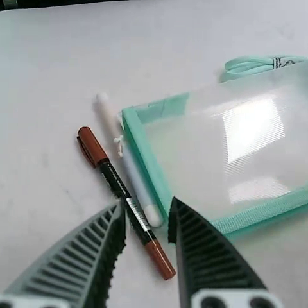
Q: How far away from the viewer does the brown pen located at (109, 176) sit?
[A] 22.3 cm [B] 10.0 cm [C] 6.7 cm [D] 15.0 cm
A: A
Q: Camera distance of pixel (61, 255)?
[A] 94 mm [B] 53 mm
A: A
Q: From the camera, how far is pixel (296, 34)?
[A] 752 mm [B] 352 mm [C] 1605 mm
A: B
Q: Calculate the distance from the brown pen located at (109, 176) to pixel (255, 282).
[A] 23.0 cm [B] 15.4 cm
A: B
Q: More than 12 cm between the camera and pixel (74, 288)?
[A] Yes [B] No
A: B
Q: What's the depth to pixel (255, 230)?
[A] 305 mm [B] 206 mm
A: B
